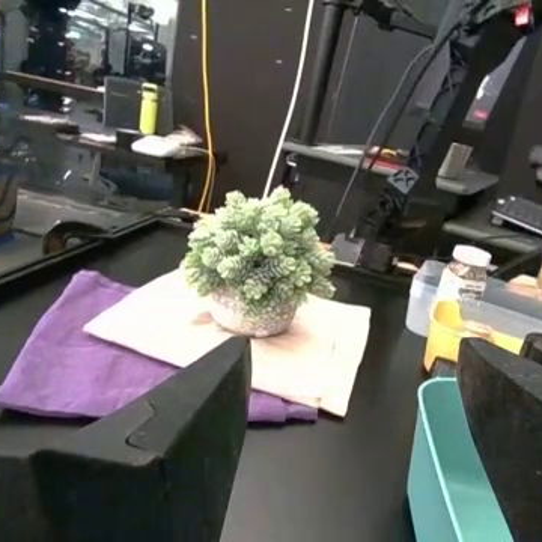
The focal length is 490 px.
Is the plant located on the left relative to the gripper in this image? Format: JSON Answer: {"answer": true}
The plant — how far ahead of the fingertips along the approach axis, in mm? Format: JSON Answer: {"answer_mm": 322}
